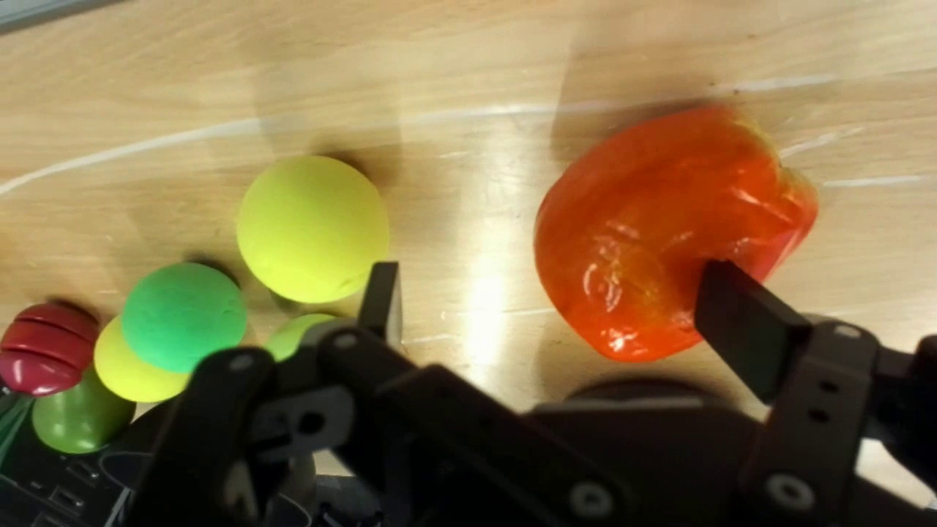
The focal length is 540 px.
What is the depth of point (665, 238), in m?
0.150
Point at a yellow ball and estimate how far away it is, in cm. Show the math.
Position in the image: (313, 229)
Edge pixels: (268, 288), (355, 169)
Size in the image = sqrt((355 - 268)^2 + (288 - 169)^2) = 147 px
Physical size ≈ 5.9 cm
Depth = focal length * physical size / size in the image = 540 * 5.9 / 147 = 21.7 cm
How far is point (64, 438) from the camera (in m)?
0.396
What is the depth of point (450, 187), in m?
0.231
